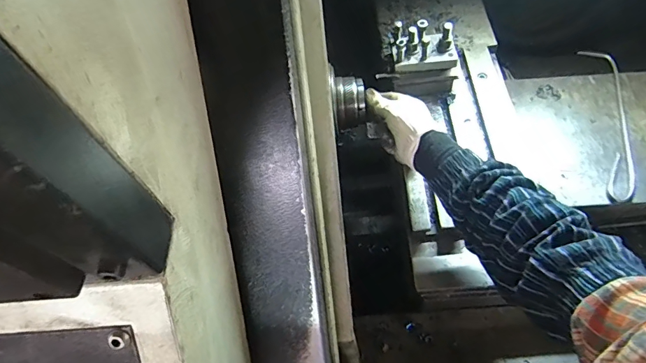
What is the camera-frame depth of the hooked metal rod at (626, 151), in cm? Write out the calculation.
Edge pixels: (597, 51), (627, 202)
True size across the line of sight ≈ 27.7 cm
Size in the image = √((627 - 597)² + (202 - 51)²) = 154 px
Focal length ≈ 420 px
Depth = focal length · true size / size in the image = 420 · 27.7 / 154 = 75.5 cm
